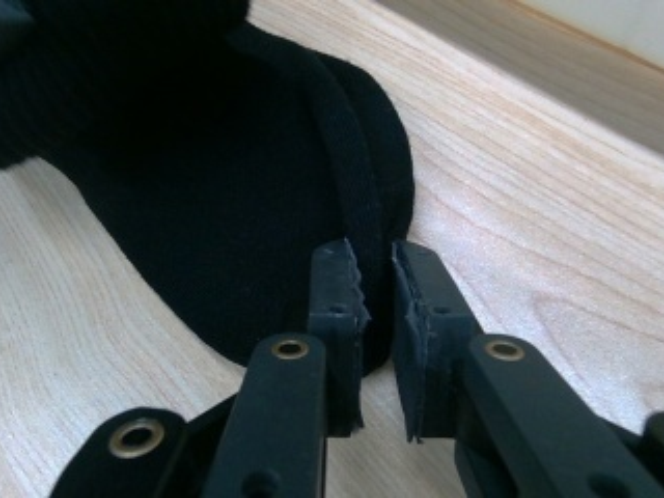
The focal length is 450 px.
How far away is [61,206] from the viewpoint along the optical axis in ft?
0.482

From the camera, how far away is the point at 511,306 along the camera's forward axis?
11.0cm

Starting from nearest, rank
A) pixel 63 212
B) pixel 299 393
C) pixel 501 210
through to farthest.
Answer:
1. pixel 299 393
2. pixel 501 210
3. pixel 63 212

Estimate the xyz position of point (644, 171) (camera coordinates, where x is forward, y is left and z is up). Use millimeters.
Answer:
(117, -82, 20)

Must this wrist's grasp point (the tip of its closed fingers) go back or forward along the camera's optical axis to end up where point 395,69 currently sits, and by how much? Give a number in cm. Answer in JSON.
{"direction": "forward", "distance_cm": 3.3}

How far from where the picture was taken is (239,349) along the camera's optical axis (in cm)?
10.0

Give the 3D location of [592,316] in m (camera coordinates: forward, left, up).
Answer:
(0.105, -0.061, -0.016)

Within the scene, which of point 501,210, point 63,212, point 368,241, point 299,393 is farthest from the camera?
point 63,212

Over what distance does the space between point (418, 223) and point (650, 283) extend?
5.6 centimetres

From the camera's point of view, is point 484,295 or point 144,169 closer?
point 484,295

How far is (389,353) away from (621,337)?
0.055 metres

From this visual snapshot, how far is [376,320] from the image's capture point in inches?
3.75

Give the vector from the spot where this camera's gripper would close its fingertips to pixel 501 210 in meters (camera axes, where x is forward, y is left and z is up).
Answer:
(0.008, -0.036, 0.019)

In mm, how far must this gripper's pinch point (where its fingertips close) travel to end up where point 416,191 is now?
29

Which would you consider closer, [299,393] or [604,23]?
[299,393]

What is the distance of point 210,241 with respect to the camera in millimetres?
116

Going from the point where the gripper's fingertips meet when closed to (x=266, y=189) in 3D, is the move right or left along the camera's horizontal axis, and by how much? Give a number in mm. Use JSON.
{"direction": "left", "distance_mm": 26}

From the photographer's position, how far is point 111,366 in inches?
4.78

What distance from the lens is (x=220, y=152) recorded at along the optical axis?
128mm

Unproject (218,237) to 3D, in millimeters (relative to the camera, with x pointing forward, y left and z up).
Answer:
(115, 29, 3)

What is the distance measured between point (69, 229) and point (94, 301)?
2.9cm

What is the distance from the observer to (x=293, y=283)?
0.103m

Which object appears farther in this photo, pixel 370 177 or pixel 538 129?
pixel 538 129

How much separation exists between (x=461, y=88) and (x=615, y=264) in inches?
2.63

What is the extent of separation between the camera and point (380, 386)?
0.317ft

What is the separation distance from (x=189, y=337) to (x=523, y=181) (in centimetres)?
9.7

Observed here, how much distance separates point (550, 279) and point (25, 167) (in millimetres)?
172
